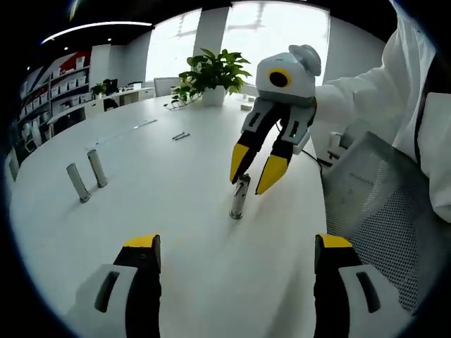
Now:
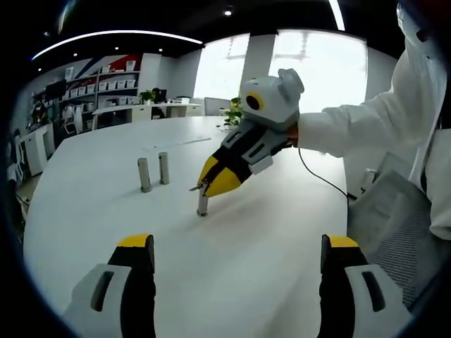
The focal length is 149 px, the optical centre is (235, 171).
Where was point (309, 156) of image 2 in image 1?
hidden
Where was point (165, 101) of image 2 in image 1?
[116, 90]
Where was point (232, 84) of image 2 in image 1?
[183, 61]
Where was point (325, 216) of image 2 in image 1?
[297, 191]
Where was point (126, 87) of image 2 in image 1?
[77, 86]
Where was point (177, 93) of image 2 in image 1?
[129, 80]
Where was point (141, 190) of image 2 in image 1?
[80, 200]
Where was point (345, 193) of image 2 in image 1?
[316, 158]
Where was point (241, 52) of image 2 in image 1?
[192, 28]
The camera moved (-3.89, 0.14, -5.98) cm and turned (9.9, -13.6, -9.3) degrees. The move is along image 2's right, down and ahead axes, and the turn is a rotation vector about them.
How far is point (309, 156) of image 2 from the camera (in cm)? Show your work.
Same point in image 1: hidden, so can't triangulate
Estimated depth ≈ 66.4 cm
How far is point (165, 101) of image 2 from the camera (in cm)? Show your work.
Same point in image 1: (116, 90)
Lens distortion: too large to triangulate
Estimated depth ≈ 308.6 cm
